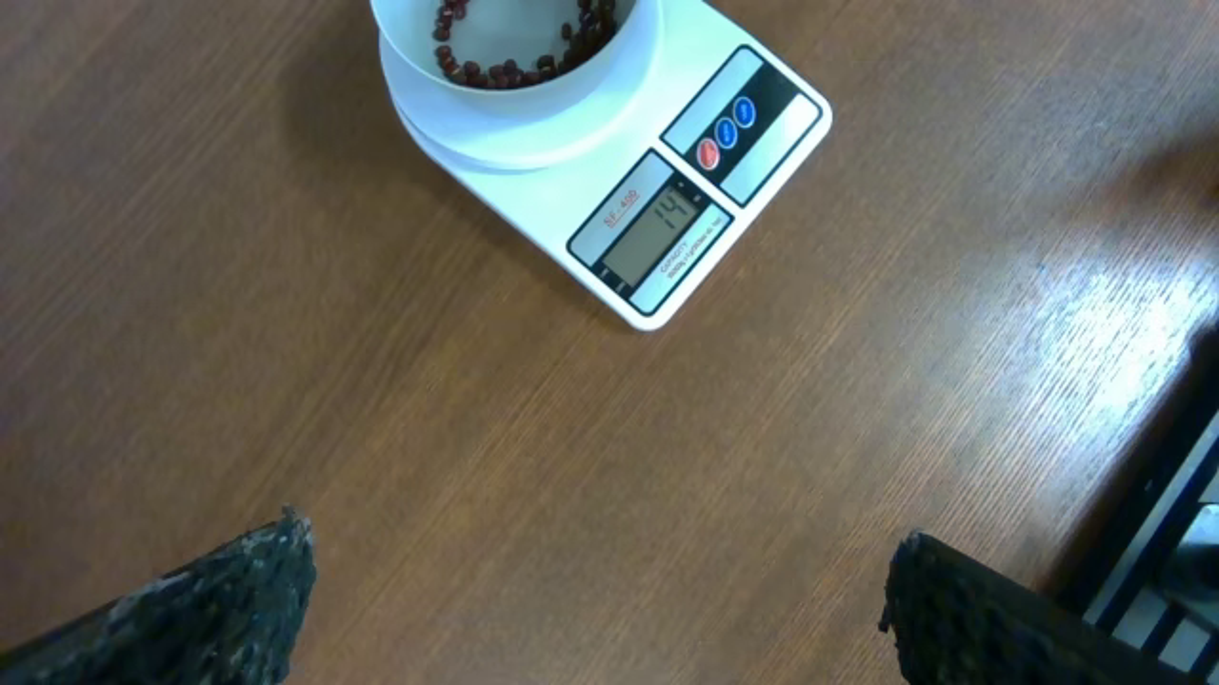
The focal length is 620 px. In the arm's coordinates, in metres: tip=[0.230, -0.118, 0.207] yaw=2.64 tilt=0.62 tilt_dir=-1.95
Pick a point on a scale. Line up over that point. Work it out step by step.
Scale: pixel (633, 179)
Going straight down, the gripper lands at: (646, 482)
Gap right in the image ≈ -0.007 m
Gap up in the image ≈ 0.150 m
Image right, in the arm's axes = (cos(yaw), sin(yaw)) = (cos(2.64), sin(2.64)) = (-0.877, 0.481)
Image up, in the arm's axes = (-sin(yaw), cos(yaw)) = (-0.481, -0.877)
Move = gap right * image right + gap up * image up = -0.007 * (-0.877, 0.481) + 0.150 * (-0.481, -0.877) = (-0.066, -0.135) m
New position = tip + move = (0.230, -0.118) + (-0.066, -0.135) = (0.164, -0.253) m
Distance to move = sqrt((-0.066)^2 + (-0.135)^2) = 0.150 m
Lined up already (within 0.02 m)? 0.150 >= 0.02, so no
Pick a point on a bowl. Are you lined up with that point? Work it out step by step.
Bowl: pixel (509, 29)
Going straight down, the gripper lands at: (646, 482)
Gap right in the image ≈ -0.067 m
Gap up in the image ≈ 0.220 m
Image right, in the arm's axes = (cos(yaw), sin(yaw)) = (cos(2.64), sin(2.64)) = (-0.877, 0.481)
Image up, in the arm's axes = (-sin(yaw), cos(yaw)) = (-0.481, -0.877)
Move = gap right * image right + gap up * image up = -0.067 * (-0.877, 0.481) + 0.220 * (-0.481, -0.877) = (-0.047, -0.225) m
New position = tip + move = (0.230, -0.118) + (-0.047, -0.225) = (0.183, -0.343) m
Distance to move = sqrt((-0.047)^2 + (-0.225)^2) = 0.230 m
Lined up (within 0.02 m)? 0.230 >= 0.02, so no
